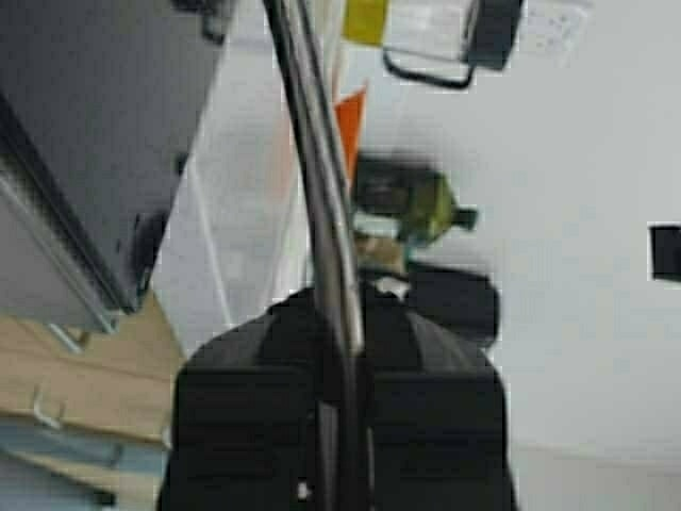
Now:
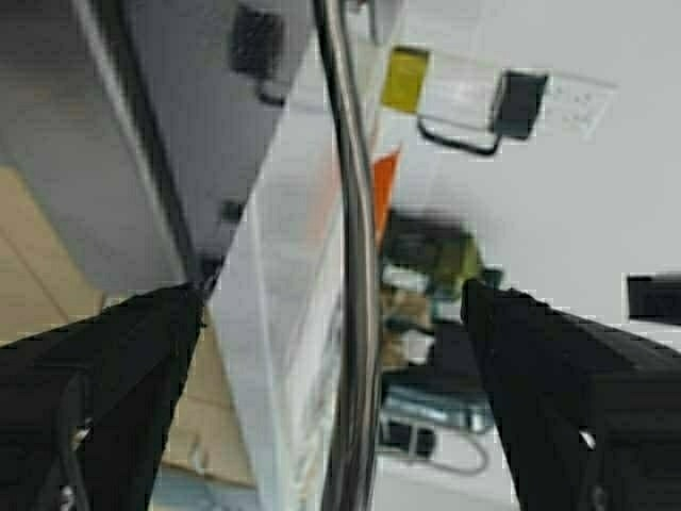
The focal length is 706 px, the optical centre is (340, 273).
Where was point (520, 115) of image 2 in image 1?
[494, 45]
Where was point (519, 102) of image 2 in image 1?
[493, 27]
